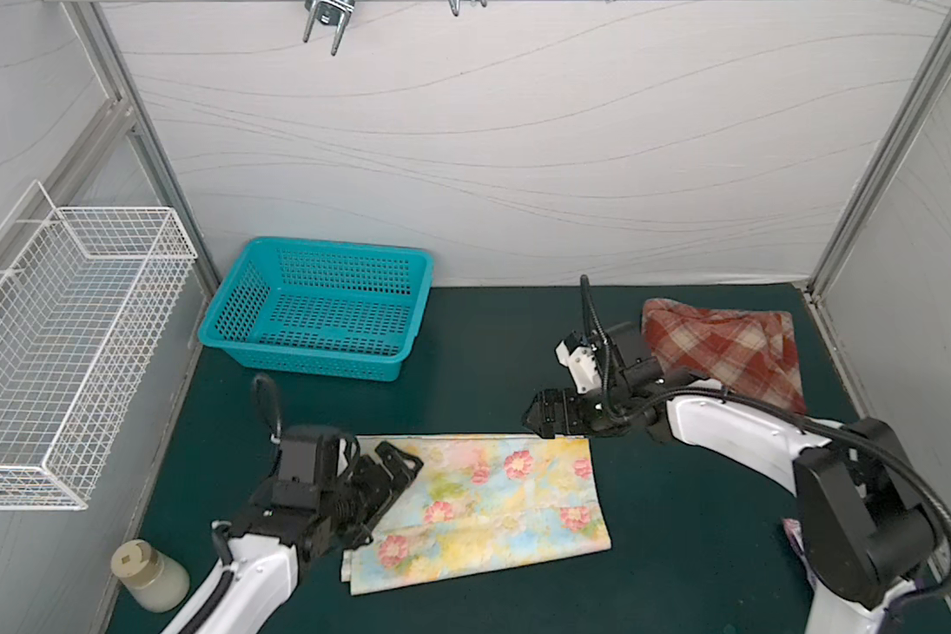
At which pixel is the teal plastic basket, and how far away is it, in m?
(314, 308), 1.205 m
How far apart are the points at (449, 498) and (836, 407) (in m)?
0.679
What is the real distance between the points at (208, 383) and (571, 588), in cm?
69.4
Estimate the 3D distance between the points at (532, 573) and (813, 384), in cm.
59.0
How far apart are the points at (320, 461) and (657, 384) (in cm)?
38.3
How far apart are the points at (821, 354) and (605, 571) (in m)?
0.588
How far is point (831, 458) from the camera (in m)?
0.515
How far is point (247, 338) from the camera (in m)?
1.144
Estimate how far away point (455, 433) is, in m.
1.008
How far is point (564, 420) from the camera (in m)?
0.842
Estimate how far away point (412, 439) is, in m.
1.003
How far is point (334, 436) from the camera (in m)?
0.695
